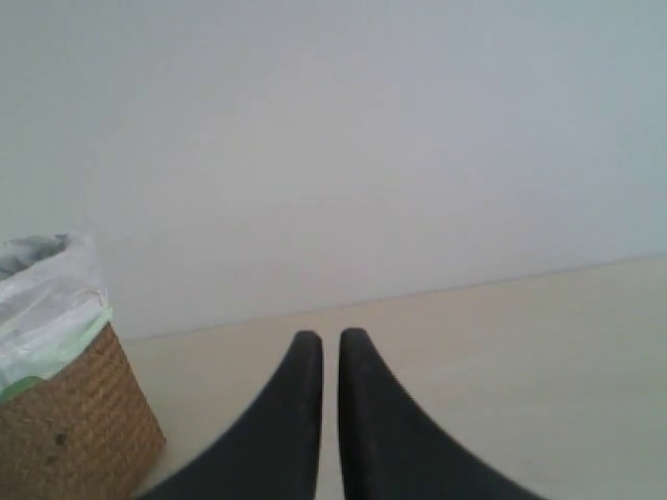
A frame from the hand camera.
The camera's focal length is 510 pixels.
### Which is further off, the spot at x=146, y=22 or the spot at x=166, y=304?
The spot at x=166, y=304

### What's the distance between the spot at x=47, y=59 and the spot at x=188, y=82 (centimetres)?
21.1 centimetres

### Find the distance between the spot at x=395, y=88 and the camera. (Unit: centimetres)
61.4 centimetres

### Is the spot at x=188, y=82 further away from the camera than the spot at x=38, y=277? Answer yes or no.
Yes

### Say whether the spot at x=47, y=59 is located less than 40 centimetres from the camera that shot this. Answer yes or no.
No

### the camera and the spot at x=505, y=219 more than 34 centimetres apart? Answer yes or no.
Yes

